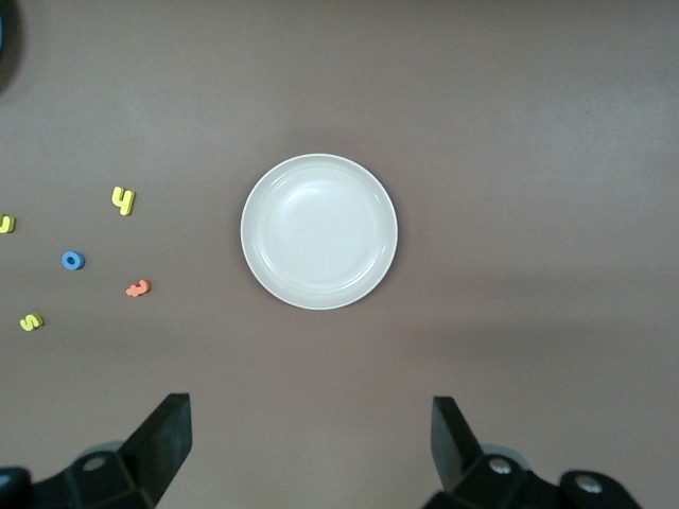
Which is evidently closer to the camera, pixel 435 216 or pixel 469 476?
pixel 469 476

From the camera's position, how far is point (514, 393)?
1.875ft

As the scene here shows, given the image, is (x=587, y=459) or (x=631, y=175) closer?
(x=631, y=175)

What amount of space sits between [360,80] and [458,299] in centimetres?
31.2

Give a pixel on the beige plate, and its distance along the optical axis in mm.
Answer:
(319,232), 539 mm

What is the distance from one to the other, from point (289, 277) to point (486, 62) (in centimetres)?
36.9

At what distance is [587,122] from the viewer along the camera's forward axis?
1.685ft

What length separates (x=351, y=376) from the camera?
574mm

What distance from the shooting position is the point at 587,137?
1.694 ft

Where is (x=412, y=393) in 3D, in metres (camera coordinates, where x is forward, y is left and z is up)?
(0.575, -0.098, -0.193)

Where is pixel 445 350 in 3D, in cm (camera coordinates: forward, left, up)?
(56.4, -14.1, -13.0)

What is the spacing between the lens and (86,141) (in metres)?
0.53

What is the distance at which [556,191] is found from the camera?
528 mm

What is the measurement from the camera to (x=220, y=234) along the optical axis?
1.796ft

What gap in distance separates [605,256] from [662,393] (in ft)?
0.71

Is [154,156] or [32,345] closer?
[154,156]

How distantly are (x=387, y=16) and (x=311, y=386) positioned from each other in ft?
1.62

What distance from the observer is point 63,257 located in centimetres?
55.1
